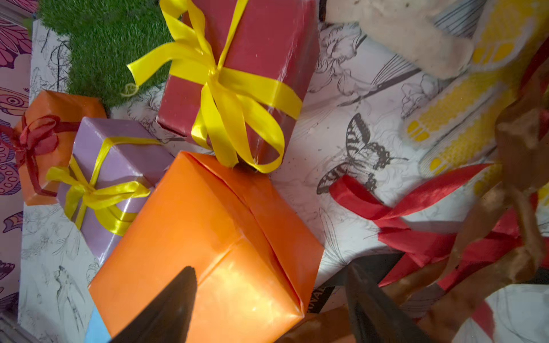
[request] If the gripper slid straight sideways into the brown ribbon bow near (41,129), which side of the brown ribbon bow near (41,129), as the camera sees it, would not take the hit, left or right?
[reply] left
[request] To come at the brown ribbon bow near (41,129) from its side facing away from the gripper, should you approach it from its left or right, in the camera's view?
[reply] left
